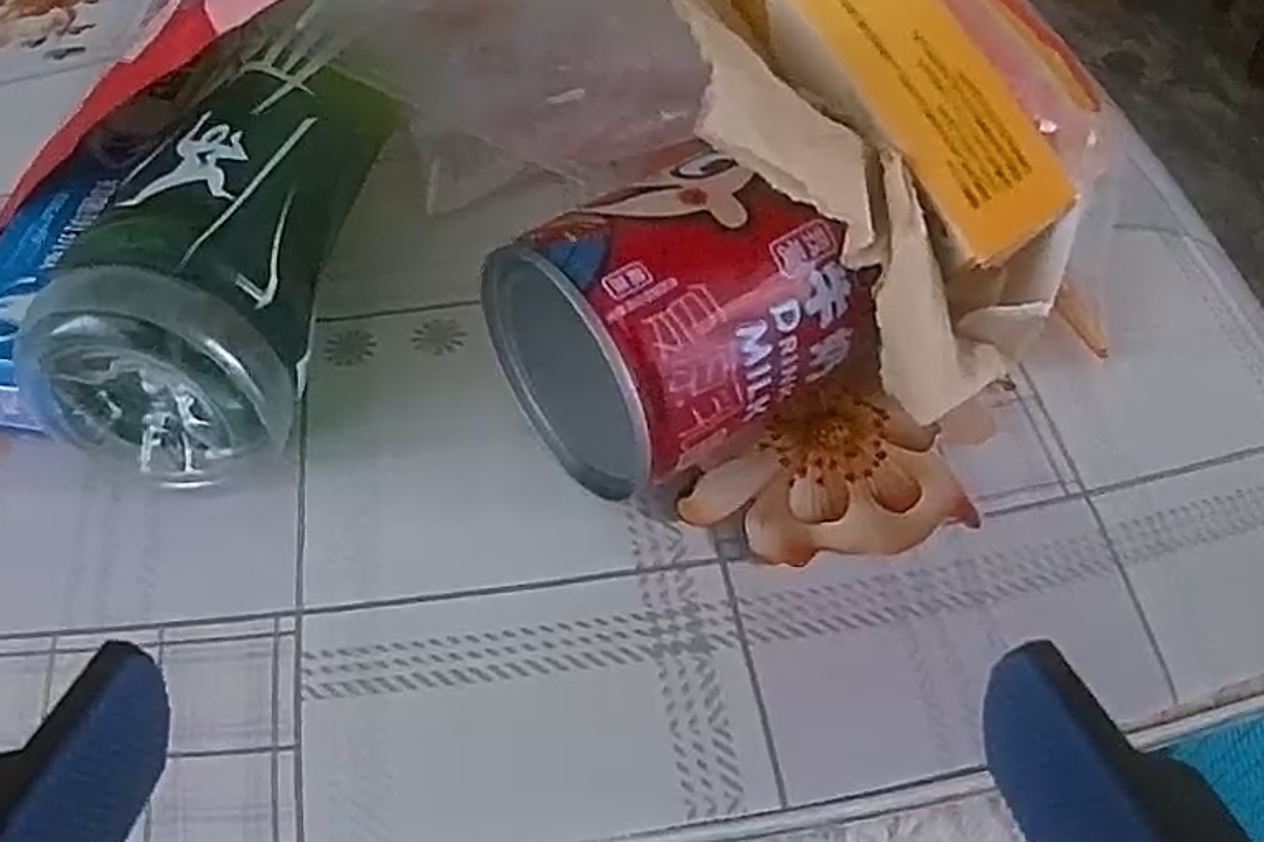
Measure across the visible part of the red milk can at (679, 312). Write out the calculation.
Physical size ≈ 6.2 cm
Edges: (611, 196), (752, 438)
Size in pixels = √((752 - 611)² + (438 - 196)²) = 280 px
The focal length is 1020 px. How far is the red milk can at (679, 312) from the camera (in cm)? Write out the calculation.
Depth = focal length · physical size / size in pixels = 1020 · 6.2 / 280 = 22.6 cm
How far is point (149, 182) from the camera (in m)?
0.24
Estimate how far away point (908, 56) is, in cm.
21.6
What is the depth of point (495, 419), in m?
0.27
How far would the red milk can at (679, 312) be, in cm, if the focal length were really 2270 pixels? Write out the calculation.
Depth = focal length · physical size / size in pixels = 2270 · 6.2 / 280 = 50.3 cm
